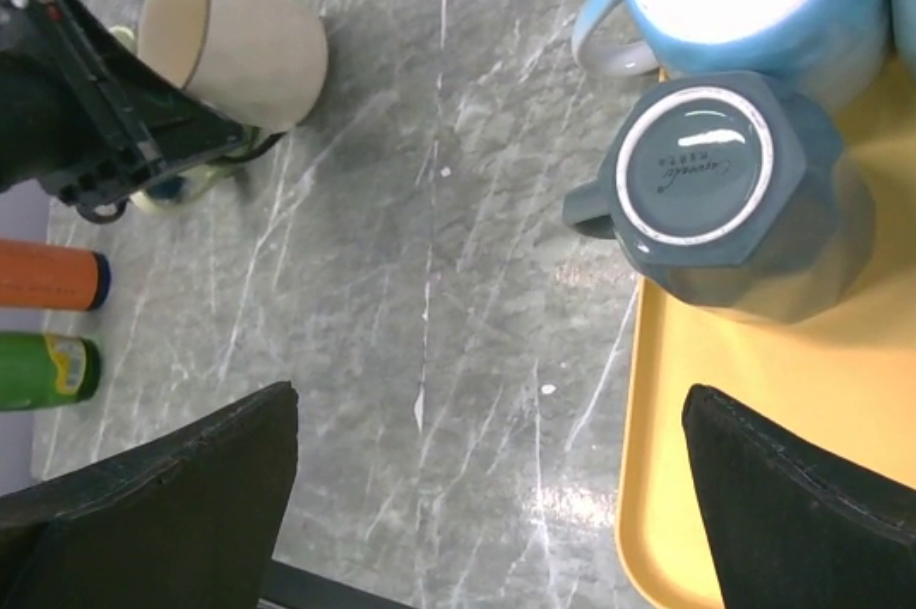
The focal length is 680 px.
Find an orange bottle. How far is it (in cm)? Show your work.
Location: (23, 274)
Opposite edges: (25, 308), (34, 243)
Apparent span = sqrt((34 - 25)^2 + (308 - 243)^2) = 66 px
Actual span ≈ 5.4 cm
Depth = focal length * actual span / apparent span = 680 * 5.4 / 66 = 55.6 cm
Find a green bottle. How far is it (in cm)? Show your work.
Location: (14, 370)
Opposite edges: (28, 332), (28, 409)
Apparent span = 409 - 332 = 77 px
Actual span ≈ 6.5 cm
Depth = focal length * actual span / apparent span = 680 * 6.5 / 77 = 57.4 cm
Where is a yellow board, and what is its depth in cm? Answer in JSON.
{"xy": [844, 426], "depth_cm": 27.1}
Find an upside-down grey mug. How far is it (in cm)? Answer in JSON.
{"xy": [716, 187], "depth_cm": 19.4}
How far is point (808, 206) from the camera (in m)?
0.191
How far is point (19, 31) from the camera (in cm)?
30.2
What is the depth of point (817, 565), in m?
0.084
